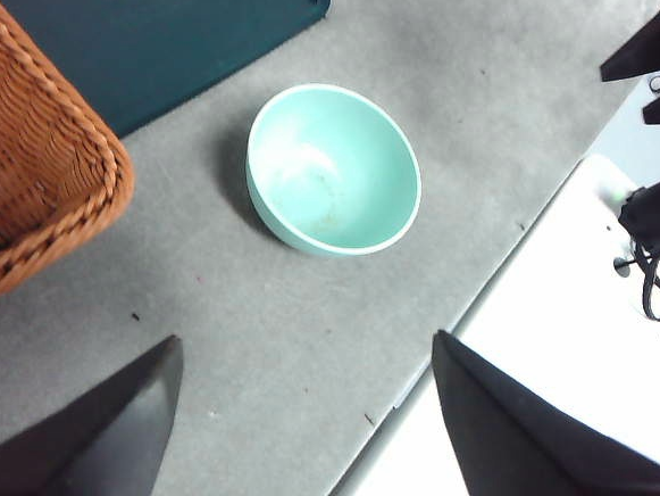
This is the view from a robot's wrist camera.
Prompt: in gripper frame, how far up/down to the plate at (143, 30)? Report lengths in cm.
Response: 7.1 cm up

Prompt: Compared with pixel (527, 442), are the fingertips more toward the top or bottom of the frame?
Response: top

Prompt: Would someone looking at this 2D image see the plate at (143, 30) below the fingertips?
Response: no

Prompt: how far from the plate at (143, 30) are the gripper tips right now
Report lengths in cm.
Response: roughly 32.4 cm

